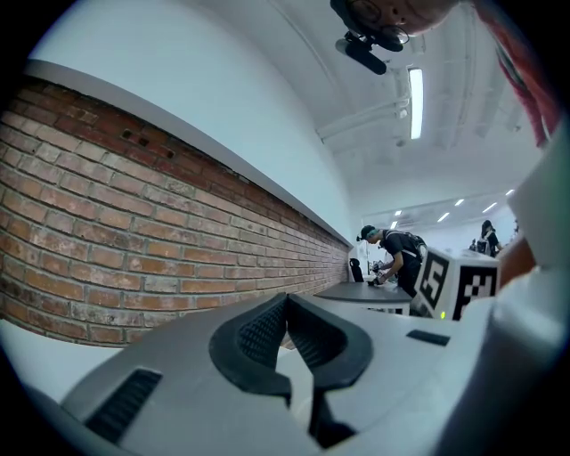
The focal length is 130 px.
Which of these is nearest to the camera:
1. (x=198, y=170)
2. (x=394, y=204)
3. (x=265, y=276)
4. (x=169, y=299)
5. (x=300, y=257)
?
(x=169, y=299)

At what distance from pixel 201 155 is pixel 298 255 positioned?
0.91 m

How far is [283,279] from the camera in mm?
848

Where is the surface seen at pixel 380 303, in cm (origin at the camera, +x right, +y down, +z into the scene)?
(76.2, 59.9, 85.4)

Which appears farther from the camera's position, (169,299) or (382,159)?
(382,159)

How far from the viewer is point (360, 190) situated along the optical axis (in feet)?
9.53

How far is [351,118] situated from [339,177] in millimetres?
1126

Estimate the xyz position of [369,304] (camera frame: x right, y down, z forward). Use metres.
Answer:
(0.680, 0.615, 0.896)

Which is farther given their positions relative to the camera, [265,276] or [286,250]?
[286,250]

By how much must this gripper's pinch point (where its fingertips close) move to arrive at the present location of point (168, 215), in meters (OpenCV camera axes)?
(-0.413, -0.096, 0.274)

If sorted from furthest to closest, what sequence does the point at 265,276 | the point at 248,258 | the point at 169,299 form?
1. the point at 265,276
2. the point at 248,258
3. the point at 169,299

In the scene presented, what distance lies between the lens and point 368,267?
3408mm

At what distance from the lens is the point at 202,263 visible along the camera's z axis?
463 millimetres

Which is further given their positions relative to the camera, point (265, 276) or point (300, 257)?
point (300, 257)

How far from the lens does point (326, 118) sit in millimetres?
1730

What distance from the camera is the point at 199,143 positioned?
425 millimetres

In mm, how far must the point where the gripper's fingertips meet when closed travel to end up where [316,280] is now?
1279

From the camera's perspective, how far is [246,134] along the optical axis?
0.56 metres

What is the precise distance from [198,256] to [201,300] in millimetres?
172

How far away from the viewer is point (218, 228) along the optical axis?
544 mm

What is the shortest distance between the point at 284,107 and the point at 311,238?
125.6 centimetres

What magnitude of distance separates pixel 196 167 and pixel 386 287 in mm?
2021

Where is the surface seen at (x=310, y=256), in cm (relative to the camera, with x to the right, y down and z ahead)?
(23.6, 26.7, 121.4)

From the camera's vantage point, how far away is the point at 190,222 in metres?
0.45

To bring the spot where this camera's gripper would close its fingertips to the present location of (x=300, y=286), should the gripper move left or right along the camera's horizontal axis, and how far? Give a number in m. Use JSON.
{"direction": "right", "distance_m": 0.116}

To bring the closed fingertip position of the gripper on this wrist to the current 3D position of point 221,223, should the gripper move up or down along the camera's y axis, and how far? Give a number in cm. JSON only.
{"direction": "up", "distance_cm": 7.6}

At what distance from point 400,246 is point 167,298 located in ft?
6.20
